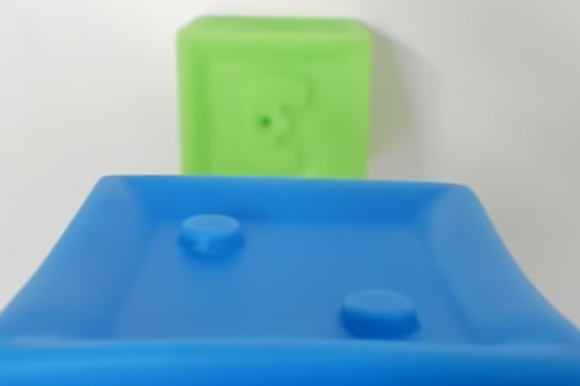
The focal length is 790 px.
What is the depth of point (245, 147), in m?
0.232
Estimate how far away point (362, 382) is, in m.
0.069
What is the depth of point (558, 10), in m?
0.265
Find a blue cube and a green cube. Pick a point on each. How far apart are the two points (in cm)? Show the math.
Blue cube: at (244, 369), depth: about 6.8 cm
Green cube: at (275, 89), depth: about 22.5 cm
Gap across the image: about 4.4 cm
Depth gap = 22.5 - 6.8 = 15.7 cm
Straight-line distance = sqrt(gap across the image^2 + depth gap^2) = sqrt(4.4^2 + 15.7^2) = 16.3 cm
